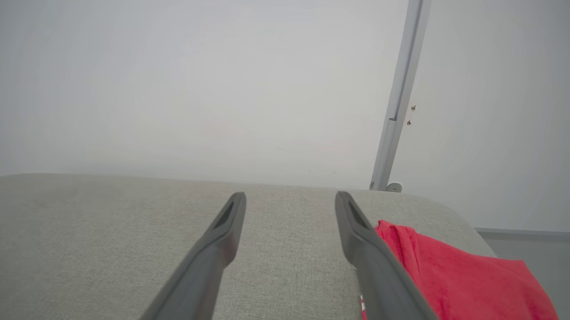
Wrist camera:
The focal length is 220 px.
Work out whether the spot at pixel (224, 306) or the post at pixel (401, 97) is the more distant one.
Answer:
the post at pixel (401, 97)
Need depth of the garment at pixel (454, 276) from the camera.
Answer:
22.6 cm
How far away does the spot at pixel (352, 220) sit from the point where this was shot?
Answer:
8.7 cm
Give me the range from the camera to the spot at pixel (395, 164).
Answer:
62.6 cm
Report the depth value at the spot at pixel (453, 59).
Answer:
50.5 cm
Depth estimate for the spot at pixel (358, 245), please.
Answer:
7.9 cm
